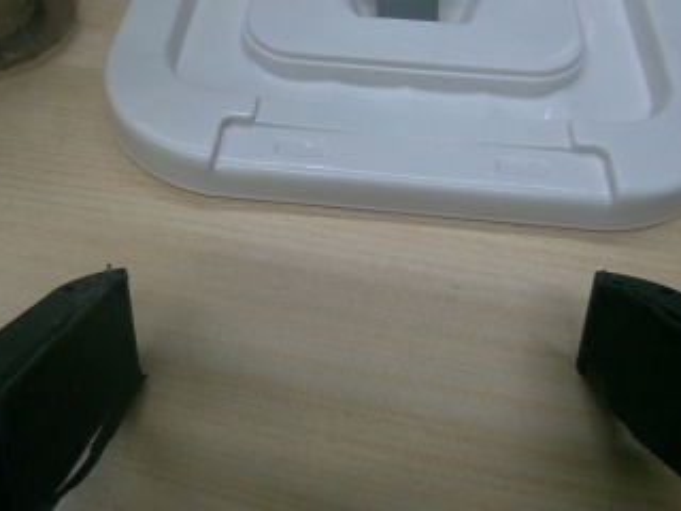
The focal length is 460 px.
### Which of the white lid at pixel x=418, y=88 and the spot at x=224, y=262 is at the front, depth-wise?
The spot at x=224, y=262

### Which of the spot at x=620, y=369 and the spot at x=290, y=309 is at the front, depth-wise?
The spot at x=620, y=369

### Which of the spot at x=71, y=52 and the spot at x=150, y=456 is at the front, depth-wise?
The spot at x=150, y=456

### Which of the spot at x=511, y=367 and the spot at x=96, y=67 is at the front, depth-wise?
The spot at x=511, y=367

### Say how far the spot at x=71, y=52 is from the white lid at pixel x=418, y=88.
10.7 cm

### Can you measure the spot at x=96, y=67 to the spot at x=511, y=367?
14.1 cm

